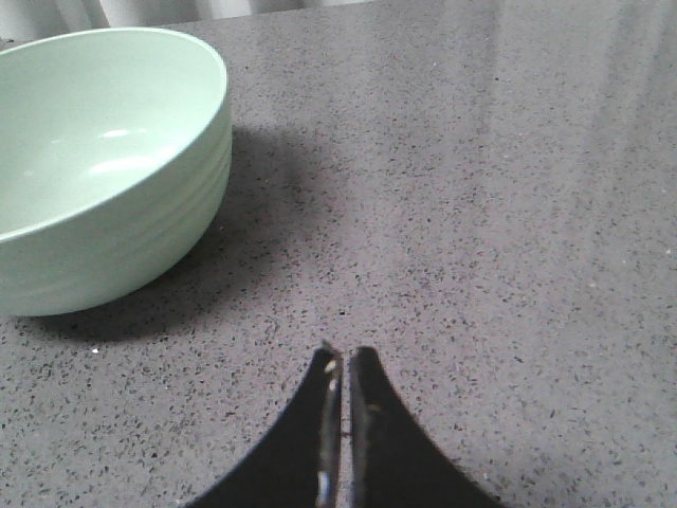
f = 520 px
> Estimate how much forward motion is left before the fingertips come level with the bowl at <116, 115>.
261 millimetres forward.
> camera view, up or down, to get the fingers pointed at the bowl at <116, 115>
The gripper should go up.
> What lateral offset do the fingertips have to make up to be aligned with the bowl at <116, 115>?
My estimate is 148 millimetres to the left.
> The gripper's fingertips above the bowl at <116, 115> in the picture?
No.
